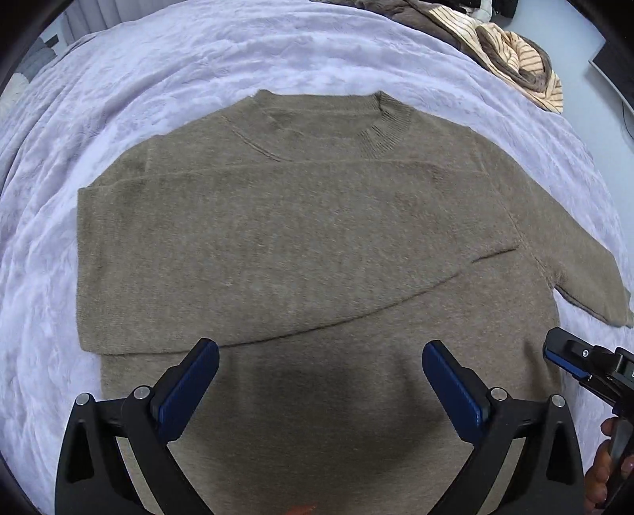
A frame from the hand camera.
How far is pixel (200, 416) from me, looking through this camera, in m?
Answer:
0.123 m
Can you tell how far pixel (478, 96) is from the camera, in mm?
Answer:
223 mm
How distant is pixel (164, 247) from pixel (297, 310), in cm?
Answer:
10.5 cm
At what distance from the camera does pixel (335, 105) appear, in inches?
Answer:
7.7 in
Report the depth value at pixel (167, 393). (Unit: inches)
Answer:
2.6 in
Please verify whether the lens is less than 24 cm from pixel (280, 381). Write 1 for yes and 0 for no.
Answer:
1
